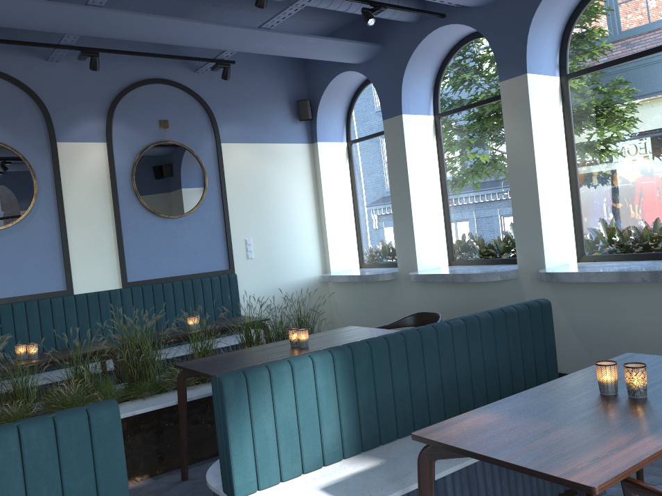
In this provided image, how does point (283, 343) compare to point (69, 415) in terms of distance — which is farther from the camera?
point (283, 343)

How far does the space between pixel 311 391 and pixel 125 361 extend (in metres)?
2.18

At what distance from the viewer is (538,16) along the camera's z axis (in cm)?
515

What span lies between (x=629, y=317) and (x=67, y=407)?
13.4ft

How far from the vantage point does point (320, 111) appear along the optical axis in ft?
25.6

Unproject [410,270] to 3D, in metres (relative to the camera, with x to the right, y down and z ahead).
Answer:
(0.86, 0.25, 6.65)

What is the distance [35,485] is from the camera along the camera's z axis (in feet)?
6.74

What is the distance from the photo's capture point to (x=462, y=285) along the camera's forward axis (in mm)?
6049

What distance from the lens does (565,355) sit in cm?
518

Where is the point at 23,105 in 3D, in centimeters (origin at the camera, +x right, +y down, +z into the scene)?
(-298, -138, 599)

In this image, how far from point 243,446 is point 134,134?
16.1 feet

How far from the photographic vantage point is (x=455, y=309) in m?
6.16

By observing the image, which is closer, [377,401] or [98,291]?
[377,401]

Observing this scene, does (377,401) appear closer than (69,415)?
No

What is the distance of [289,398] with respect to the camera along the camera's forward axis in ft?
8.63

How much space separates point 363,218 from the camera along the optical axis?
802 cm

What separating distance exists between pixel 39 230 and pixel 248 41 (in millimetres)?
2738

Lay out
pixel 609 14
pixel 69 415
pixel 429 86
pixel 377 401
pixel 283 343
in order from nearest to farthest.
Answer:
pixel 69 415, pixel 377 401, pixel 283 343, pixel 609 14, pixel 429 86

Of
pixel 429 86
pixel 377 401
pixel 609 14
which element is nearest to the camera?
pixel 377 401

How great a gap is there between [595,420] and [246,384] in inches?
52.1

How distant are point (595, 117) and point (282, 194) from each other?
3.75 metres

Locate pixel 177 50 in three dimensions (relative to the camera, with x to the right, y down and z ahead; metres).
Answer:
(-1.72, -2.23, 6.92)

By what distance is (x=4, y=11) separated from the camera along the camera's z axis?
4642 millimetres
